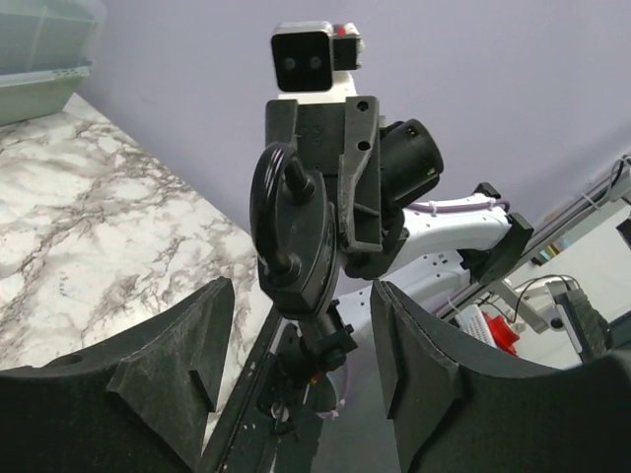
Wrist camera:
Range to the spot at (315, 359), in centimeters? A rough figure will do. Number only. 56
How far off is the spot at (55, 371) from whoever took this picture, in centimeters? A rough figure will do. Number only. 6
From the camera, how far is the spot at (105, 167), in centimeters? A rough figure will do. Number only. 68
